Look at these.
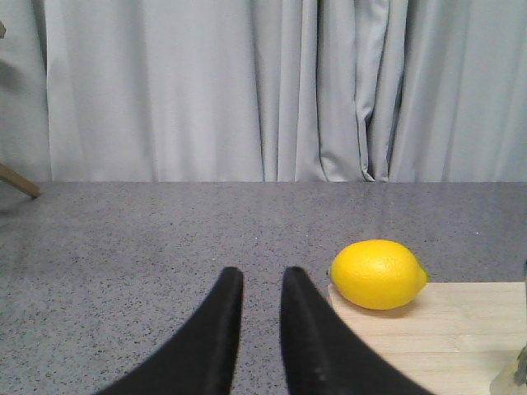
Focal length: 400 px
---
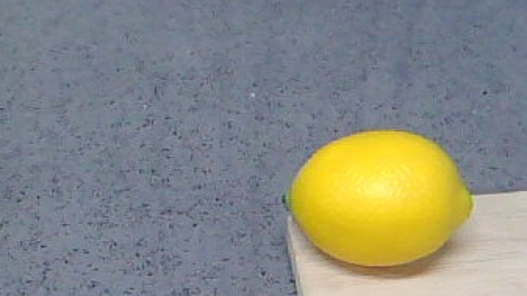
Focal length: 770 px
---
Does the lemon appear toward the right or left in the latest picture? right
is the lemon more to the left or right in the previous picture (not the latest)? right
